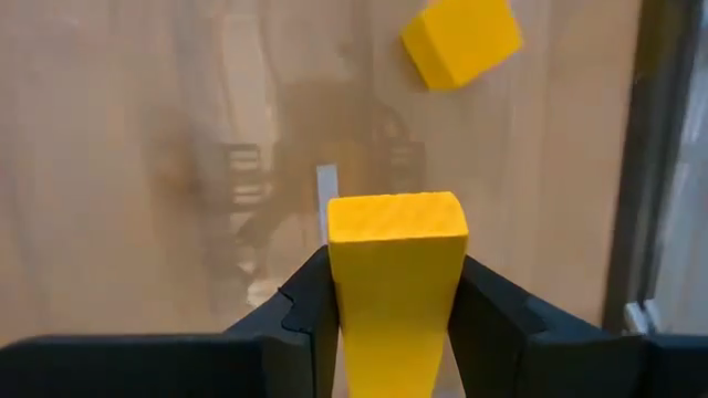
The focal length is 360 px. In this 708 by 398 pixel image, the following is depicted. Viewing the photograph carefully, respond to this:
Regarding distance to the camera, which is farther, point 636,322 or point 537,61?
point 636,322

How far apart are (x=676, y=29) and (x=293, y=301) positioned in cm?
25.0

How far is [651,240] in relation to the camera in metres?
0.218

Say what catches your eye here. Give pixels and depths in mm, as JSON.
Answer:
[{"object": "yellow cube", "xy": [461, 41], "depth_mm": 148}, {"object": "yellow bar", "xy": [395, 282], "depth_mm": 80}]

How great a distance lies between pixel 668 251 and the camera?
0.221 m

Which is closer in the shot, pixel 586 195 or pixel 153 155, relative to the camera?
pixel 153 155

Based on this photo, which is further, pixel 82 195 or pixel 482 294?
pixel 82 195

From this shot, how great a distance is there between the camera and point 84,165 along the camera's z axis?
160mm

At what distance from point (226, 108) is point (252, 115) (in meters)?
0.012

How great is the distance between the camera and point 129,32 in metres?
0.152

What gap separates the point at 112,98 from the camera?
0.156 meters

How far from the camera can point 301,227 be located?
181 millimetres

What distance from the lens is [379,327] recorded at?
90 millimetres

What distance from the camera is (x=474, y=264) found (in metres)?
0.091

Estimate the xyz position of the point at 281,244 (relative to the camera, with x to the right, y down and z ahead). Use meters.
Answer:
(-0.038, 0.021, 0.181)

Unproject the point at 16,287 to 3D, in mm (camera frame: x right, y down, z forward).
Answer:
(-159, 40, 165)

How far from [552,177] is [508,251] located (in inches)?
1.89

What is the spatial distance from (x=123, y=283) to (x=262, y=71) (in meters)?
0.122
